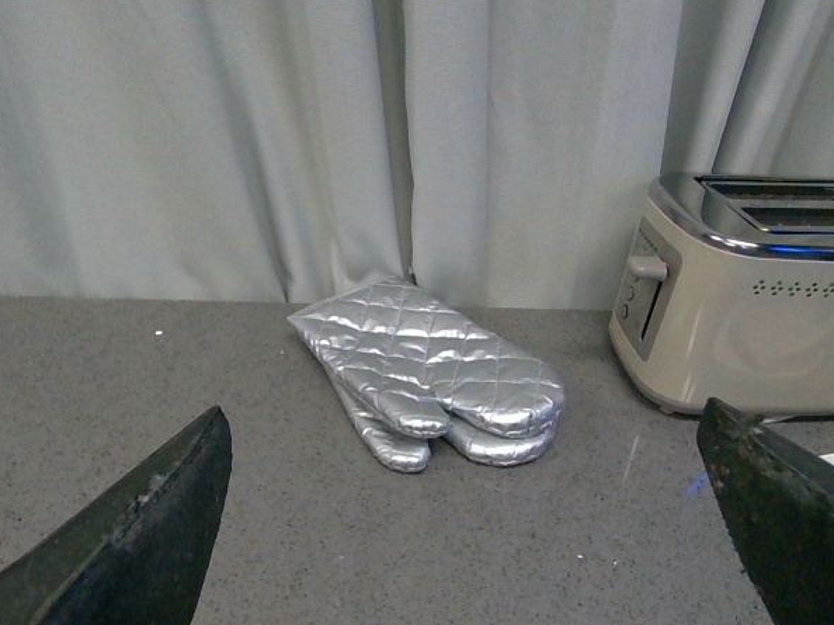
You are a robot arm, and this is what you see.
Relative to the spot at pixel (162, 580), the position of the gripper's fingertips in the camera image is higher.
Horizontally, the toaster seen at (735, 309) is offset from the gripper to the right.
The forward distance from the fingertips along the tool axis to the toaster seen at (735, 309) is 30.7 cm.
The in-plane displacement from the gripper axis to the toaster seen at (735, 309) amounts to 25.3 cm to the right and 14.9 cm down.
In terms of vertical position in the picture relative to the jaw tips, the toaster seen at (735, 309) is further up.
